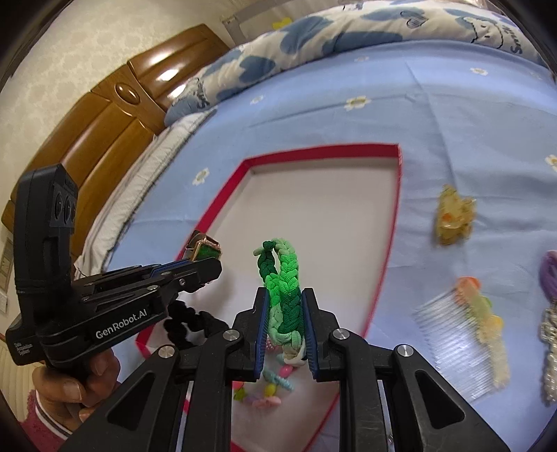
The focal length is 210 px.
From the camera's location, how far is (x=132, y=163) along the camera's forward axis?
2.619ft

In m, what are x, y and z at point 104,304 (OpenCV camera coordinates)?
(-0.098, 0.036, 0.083)

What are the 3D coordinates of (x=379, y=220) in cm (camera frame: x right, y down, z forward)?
(8.2, -1.6, 16.8)

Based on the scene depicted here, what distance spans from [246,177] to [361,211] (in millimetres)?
181

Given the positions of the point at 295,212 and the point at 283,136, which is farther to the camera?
the point at 283,136

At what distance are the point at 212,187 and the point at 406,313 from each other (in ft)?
1.088

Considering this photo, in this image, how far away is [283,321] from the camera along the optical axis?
0.116m

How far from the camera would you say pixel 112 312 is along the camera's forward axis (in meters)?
0.076

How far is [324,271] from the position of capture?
0.553ft

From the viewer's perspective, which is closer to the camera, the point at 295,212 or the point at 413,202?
the point at 413,202

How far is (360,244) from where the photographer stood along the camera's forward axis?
0.166 meters

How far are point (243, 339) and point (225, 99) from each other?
0.898m

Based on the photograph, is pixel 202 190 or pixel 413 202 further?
pixel 202 190

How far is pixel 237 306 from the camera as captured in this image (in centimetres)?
18.7

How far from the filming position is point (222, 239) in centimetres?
25.3

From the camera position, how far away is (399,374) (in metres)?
0.056

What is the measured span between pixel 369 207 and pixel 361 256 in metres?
0.050
